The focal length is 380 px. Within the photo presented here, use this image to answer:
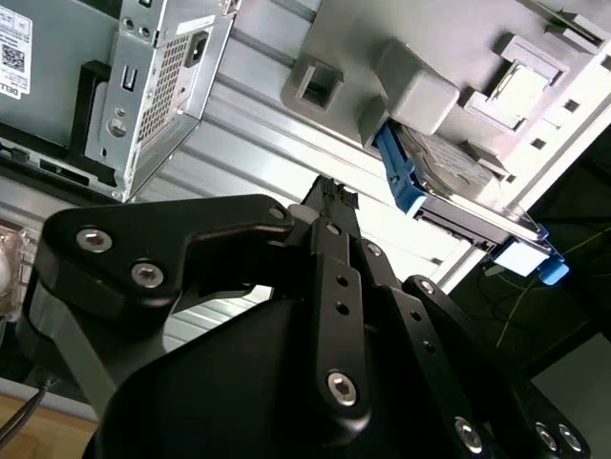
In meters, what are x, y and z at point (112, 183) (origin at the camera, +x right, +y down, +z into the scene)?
(-0.106, -0.025, 0.208)

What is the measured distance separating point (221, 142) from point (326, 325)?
1.057 ft

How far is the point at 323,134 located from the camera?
0.360m

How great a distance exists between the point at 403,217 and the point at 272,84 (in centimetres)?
19.1

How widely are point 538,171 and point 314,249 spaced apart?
353 mm

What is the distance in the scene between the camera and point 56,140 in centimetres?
20.6

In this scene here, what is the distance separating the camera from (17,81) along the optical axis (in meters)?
0.190

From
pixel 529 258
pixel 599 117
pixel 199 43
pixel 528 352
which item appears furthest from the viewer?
pixel 528 352

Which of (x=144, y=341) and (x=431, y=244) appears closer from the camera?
(x=144, y=341)

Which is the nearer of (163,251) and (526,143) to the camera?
(163,251)

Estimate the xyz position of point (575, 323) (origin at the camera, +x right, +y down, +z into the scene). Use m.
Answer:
(1.115, 0.394, 1.537)

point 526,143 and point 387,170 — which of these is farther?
point 526,143

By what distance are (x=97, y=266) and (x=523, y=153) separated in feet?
1.283

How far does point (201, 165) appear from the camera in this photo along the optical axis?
15.10 inches

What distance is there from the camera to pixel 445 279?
0.451 meters

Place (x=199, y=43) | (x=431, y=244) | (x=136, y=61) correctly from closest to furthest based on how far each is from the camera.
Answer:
(x=136, y=61)
(x=199, y=43)
(x=431, y=244)

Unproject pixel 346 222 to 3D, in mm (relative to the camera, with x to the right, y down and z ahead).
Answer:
(16, -2, 141)

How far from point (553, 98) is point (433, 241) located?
175 millimetres

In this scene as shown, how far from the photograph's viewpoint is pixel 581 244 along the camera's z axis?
4.383 feet

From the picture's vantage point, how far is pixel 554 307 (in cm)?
149.4

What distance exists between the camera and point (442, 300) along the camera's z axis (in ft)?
0.378

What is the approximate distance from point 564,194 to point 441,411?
1.458 metres

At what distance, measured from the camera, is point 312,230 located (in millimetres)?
120
